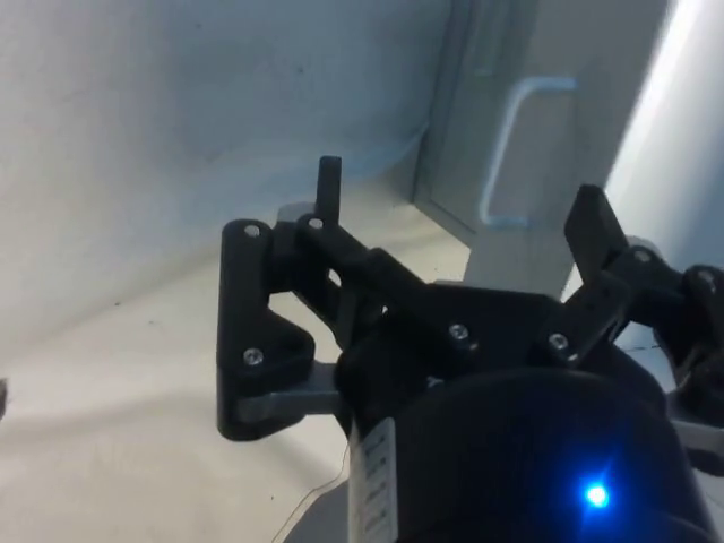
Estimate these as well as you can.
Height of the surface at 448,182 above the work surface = 0.037m
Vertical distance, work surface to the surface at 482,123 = 0.060m
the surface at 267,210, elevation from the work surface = 0.000m
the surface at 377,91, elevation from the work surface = 0.000m
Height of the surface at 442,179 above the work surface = 0.030m
